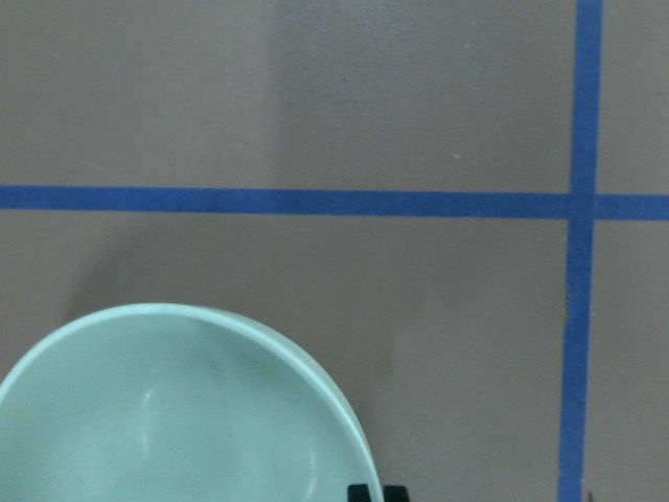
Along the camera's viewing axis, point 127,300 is 0.206 metres out.
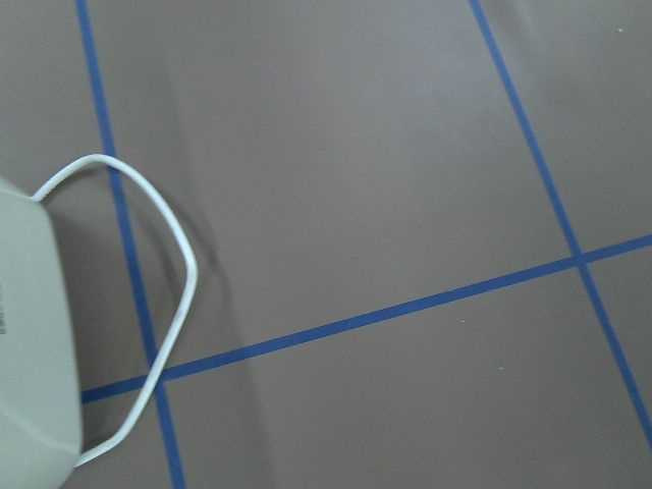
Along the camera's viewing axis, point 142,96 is 0.454 metres out.
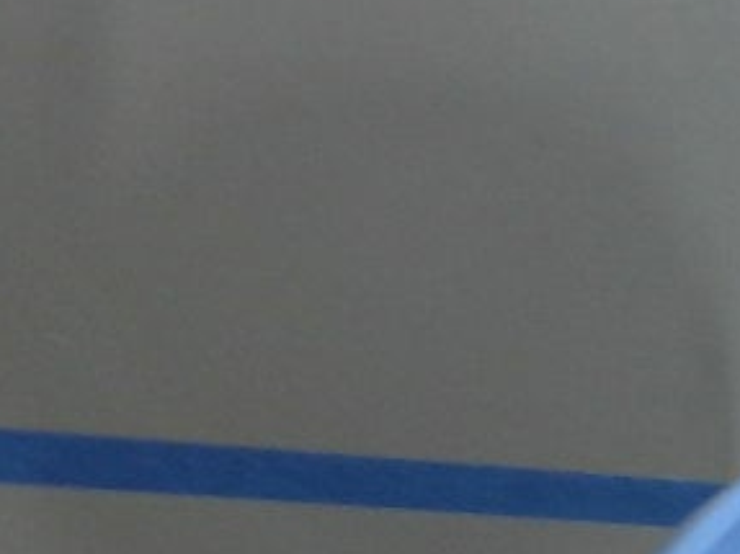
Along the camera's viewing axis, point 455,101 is 0.245 metres out.
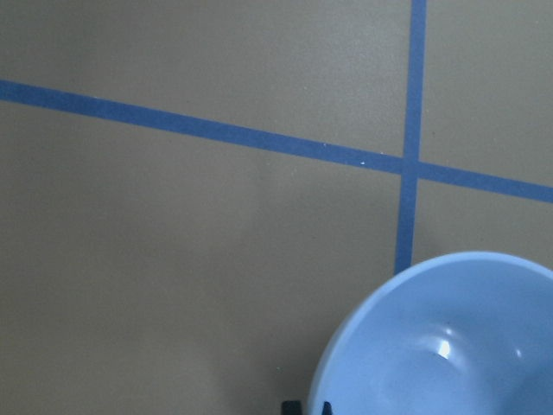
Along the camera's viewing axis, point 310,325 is 0.205 metres out.
